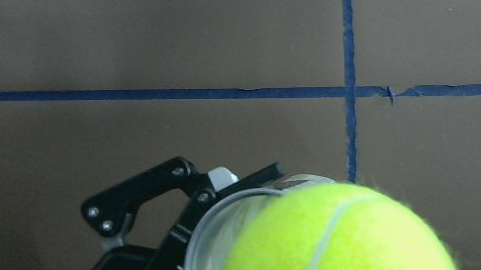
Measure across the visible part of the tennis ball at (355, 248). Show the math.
Physical size ≈ 8.0 cm
Endpoints: (233, 248), (443, 248)
Apparent size = 443 − 233 = 210 px
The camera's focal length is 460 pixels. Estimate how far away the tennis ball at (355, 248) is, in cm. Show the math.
Distance = focal length × physical size / apparent size = 460 × 8.0 / 210 = 17.5 cm
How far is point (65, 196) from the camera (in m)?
0.454
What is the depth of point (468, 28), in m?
0.415
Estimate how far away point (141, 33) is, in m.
0.463
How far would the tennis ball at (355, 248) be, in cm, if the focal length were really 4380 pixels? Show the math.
Distance = focal length × physical size / apparent size = 4380 × 8.0 / 210 = 166.9 cm
